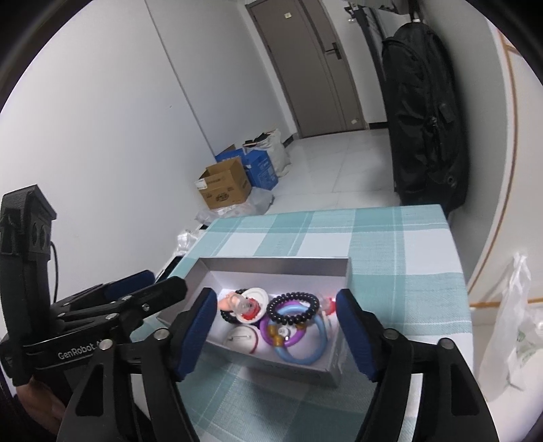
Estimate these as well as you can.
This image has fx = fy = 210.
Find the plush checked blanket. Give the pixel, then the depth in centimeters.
The camera can't see the plush checked blanket from here.
Are the camera and point x=264, y=335 more than 48 cm apart? Return a boolean.
False
Locate the brown cardboard carton with one point.
x=225, y=187
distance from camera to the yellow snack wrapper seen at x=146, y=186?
I can't answer that: there isn't a yellow snack wrapper in the photo.
Estimate depth: point x=297, y=245.
30.1 cm.
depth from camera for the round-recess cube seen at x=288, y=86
I don't see the round-recess cube anywhere in the frame.
